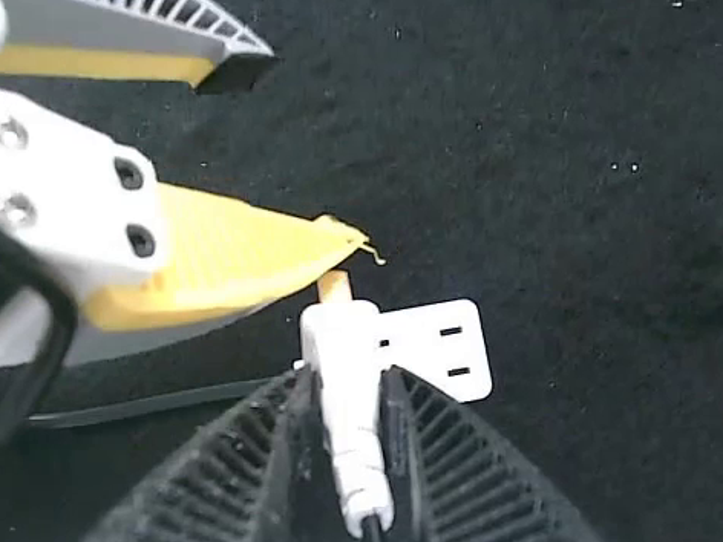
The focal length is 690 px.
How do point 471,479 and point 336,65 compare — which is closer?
point 471,479

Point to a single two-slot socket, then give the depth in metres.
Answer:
(435, 346), 0.200 metres

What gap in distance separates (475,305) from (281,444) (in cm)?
12.8

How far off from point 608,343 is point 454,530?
5.98 inches

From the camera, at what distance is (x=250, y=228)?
0.414 feet

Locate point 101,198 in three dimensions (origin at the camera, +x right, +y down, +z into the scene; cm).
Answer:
(-3.6, -1.0, 9.9)

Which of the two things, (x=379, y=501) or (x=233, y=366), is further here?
(x=233, y=366)

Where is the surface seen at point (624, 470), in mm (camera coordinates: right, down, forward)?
(83, 63, 215)

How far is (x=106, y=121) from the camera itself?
0.738 ft

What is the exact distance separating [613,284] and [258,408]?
153 mm

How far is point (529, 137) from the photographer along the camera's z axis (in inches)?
9.16

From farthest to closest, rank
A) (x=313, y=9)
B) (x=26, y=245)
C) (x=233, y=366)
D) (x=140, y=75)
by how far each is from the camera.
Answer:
1. (x=313, y=9)
2. (x=233, y=366)
3. (x=140, y=75)
4. (x=26, y=245)

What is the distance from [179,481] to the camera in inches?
3.68

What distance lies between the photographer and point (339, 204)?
225mm

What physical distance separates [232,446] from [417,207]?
0.454 feet

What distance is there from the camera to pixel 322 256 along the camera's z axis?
0.453ft

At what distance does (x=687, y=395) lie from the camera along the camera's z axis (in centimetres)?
22.1

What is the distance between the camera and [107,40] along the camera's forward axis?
0.128 m
